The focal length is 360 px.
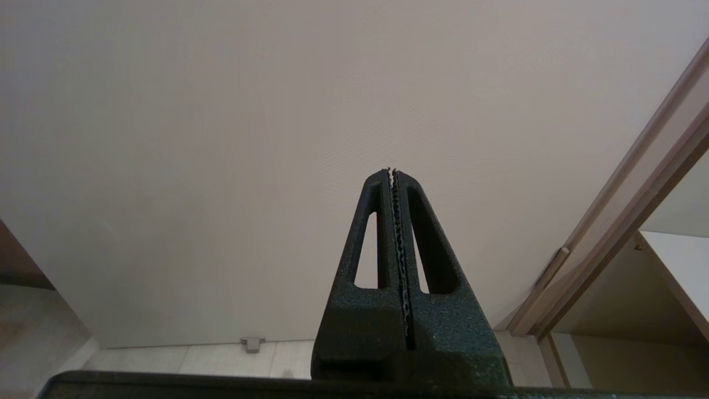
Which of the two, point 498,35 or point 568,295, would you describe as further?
point 568,295

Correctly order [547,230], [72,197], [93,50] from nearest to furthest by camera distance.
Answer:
1. [93,50]
2. [72,197]
3. [547,230]

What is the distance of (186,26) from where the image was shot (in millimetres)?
346

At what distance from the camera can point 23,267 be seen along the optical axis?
0.905m

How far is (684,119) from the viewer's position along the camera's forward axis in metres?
0.460

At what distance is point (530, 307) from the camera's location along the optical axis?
762 mm

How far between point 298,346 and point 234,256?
32.4 centimetres

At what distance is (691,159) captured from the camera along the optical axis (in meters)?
0.491

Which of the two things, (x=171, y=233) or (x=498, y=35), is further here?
(x=171, y=233)

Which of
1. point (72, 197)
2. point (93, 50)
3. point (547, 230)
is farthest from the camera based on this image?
point (547, 230)

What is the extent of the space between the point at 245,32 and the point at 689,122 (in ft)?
1.828

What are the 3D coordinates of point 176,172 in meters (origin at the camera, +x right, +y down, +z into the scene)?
(-0.232, -0.036, 0.456)

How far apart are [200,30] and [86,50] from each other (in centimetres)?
11.4

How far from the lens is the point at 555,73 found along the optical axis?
0.420 metres

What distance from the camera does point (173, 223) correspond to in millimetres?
519

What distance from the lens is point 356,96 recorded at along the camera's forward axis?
413 mm

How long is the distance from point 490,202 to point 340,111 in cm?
28.5

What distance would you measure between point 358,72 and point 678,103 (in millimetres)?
406

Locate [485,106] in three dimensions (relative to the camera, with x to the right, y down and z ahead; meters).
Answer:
(0.156, -0.116, 0.438)

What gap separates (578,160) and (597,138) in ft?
0.127

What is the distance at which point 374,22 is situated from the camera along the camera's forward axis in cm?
36.3

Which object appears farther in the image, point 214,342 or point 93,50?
point 214,342

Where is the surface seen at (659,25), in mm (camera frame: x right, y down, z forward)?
(334, -193, 395)
